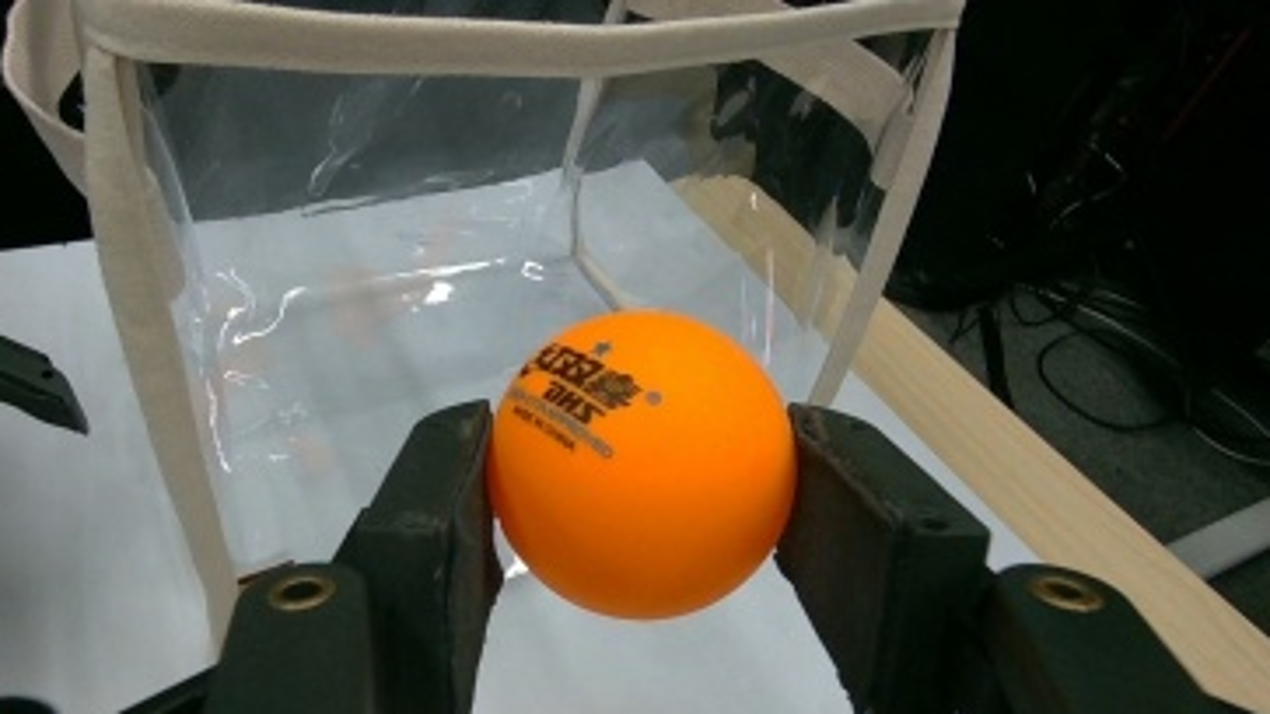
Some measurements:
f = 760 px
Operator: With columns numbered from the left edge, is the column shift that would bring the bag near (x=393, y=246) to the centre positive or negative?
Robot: positive
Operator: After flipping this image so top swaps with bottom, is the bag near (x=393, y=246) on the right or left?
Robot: left
